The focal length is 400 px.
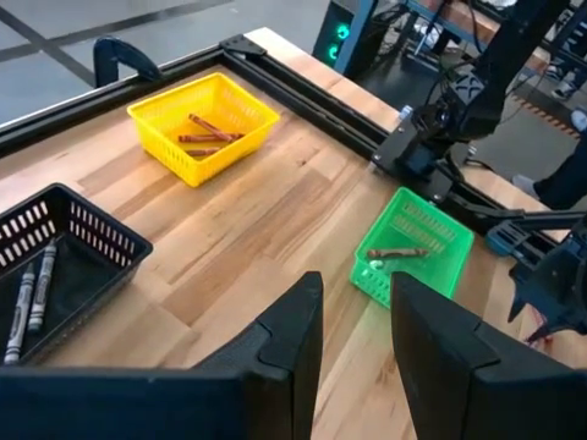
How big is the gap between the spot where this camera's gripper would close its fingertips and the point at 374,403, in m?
0.319

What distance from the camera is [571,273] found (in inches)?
13.76

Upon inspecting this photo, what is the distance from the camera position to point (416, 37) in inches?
95.68

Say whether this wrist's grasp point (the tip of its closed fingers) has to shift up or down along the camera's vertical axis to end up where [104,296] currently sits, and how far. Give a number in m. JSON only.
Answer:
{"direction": "down", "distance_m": 0.043}

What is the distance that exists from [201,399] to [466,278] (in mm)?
547

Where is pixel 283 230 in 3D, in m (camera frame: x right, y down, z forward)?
(-0.011, 0.013, 0.485)

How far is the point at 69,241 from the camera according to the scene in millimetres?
398

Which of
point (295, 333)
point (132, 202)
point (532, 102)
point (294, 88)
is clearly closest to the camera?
point (295, 333)

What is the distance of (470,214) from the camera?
0.575 meters

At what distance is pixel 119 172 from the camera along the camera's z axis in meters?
0.471

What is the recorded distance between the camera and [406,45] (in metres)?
2.420

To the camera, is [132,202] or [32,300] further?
[132,202]

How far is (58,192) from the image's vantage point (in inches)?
14.74

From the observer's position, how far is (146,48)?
212.0 cm

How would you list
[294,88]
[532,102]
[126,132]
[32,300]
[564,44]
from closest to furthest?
1. [32,300]
2. [126,132]
3. [294,88]
4. [564,44]
5. [532,102]

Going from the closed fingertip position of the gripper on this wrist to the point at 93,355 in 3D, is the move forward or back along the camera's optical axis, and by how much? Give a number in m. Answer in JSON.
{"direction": "forward", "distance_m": 0.235}

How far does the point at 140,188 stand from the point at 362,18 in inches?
52.12

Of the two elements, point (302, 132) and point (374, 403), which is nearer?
point (374, 403)

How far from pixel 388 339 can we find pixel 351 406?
89mm

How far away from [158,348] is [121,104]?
339 millimetres

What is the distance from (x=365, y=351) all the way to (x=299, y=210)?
0.193 meters

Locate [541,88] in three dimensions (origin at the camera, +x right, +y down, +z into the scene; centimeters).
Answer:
(197.6, -105.0, 299.9)

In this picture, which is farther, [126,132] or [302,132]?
[302,132]

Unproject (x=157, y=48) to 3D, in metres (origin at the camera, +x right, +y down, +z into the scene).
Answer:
(-0.713, -0.907, 2.148)

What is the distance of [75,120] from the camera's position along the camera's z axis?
49.5 cm

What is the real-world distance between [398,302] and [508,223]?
424 millimetres

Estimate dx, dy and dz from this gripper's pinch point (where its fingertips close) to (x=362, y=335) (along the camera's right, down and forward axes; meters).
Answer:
(0.057, 0.105, 0.315)
